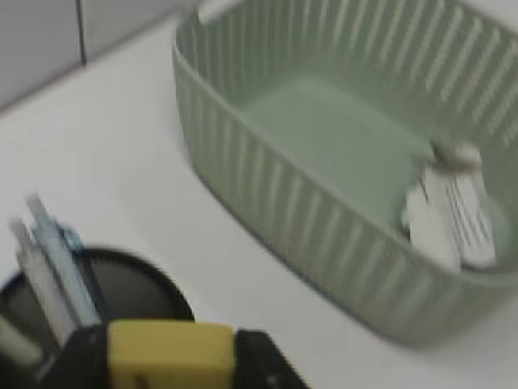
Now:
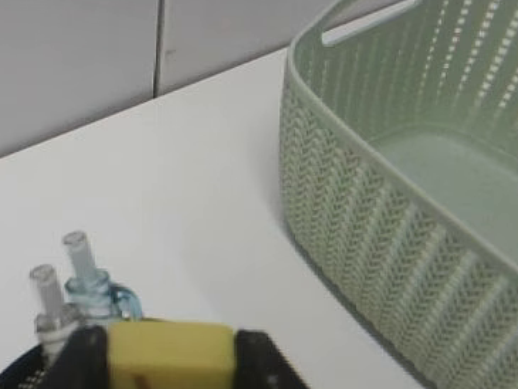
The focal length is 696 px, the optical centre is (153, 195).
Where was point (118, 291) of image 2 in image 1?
[65, 233]
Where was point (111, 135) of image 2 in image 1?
[51, 107]
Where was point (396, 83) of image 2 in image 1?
[268, 39]
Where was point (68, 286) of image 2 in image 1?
[34, 233]
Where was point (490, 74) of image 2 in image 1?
[338, 24]
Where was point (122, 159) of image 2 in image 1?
[62, 126]
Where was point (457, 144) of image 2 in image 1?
[323, 79]
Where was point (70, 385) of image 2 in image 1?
on the gripper
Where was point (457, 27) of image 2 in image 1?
out of view
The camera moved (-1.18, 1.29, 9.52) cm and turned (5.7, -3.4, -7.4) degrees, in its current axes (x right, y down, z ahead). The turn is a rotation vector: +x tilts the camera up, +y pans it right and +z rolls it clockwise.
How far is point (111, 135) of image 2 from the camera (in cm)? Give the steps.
In image 1: (51, 107)
Lens distortion: small
Corrected for the turn = (51, 107) rotated by (-5.7, 3.4, 7.4) degrees = (101, 167)
Parallax in y = 167 − 135 = 32 px
Pixels from centre = 167 − 195 = -28 px
Depth = (focal length × move down − pixels from centre × move ahead) ÷ parallax = (696 × 1.29 − (-28) × 9.52) ÷ 32 = (897.84 − (-266.56)) ÷ 32 = 1164.4 ÷ 32 = 36.4 cm
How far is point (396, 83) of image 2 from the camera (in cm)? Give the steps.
In image 1: (268, 39)
Lens distortion: small
Corrected for the turn = (268, 39) rotated by (-5.7, 3.4, 7.4) degrees = (323, 127)
Parallax in x = 323 − 396 = -73 px
Pixels from centre = 323 − 153 = 170 px
Depth = (focal length × move right − pixels from centre × move ahead) ÷ parallax = (696 × (-1.18) − 170 × 9.52) ÷ (-73) = (-821.28 − 1618.4) ÷ (-73) = -2439.68 ÷ (-73) = 33.4 cm
